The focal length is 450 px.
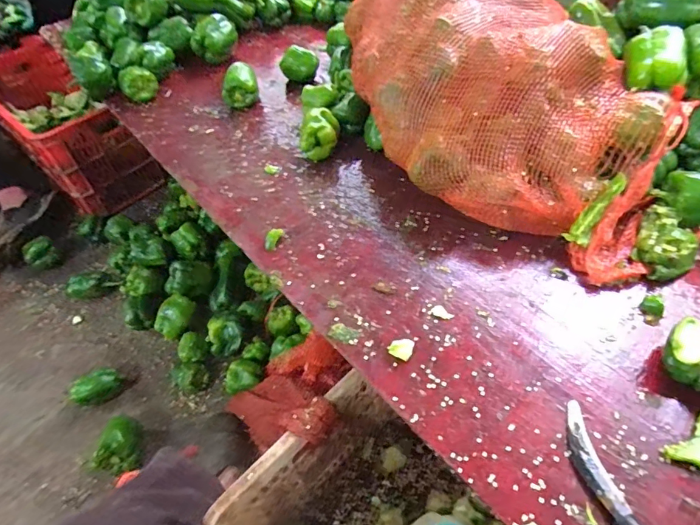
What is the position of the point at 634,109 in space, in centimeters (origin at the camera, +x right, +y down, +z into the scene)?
(37.2, -20.0, 57.3)

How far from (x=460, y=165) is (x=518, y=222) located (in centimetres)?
11.1

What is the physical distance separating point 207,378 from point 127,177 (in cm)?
54.2

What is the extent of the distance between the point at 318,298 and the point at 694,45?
609 mm

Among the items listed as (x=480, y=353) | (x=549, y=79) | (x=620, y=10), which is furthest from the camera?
(x=620, y=10)

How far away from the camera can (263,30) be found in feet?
3.38

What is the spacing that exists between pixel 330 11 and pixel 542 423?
38.46 inches

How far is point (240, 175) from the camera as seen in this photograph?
75.2 centimetres

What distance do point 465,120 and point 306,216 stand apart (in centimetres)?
26.8

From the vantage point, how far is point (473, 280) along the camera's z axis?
0.59 m

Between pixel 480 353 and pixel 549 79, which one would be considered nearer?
pixel 480 353

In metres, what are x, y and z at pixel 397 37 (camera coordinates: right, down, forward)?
(0.071, -0.331, 0.657)

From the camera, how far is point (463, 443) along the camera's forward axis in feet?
1.52

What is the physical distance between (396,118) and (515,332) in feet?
1.11

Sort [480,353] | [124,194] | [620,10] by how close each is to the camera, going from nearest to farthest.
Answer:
[480,353] → [620,10] → [124,194]

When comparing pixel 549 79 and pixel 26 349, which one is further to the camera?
pixel 26 349

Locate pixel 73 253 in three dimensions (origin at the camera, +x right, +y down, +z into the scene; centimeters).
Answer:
(-60.8, -1.9, 100.3)

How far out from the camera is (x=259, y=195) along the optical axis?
0.72 metres

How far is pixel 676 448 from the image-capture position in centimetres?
43.7

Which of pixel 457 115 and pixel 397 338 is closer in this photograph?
pixel 397 338

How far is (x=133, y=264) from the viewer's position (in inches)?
36.59

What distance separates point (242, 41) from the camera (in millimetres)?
1015

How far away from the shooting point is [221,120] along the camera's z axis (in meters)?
0.85
